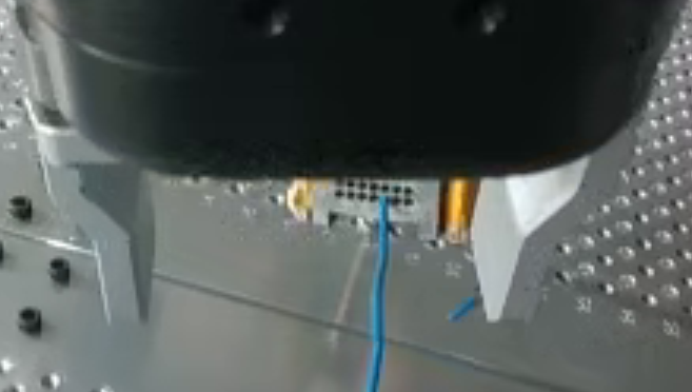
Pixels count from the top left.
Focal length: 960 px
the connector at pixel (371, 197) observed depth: 460 millimetres
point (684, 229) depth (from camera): 516 millimetres
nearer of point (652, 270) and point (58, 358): point (58, 358)
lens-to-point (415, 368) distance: 403 millimetres
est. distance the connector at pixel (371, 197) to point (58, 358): 168 millimetres
